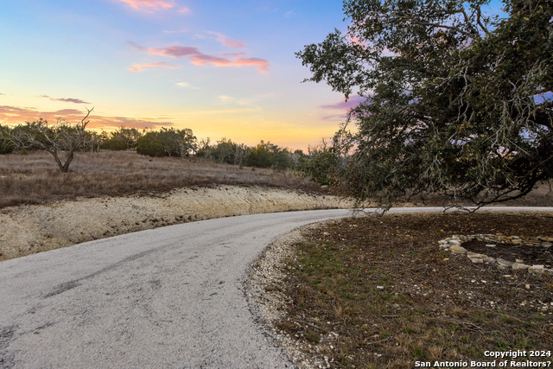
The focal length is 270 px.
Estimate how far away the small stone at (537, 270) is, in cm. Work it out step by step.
Edges: (528, 270), (544, 270)
Physical size ≈ 34.9 cm
Size in pixels = 544 − 528 = 16 px
Distance from the camera = focal length × physical size / size in pixels = 270 × 34.9 / 16 = 588.9 cm
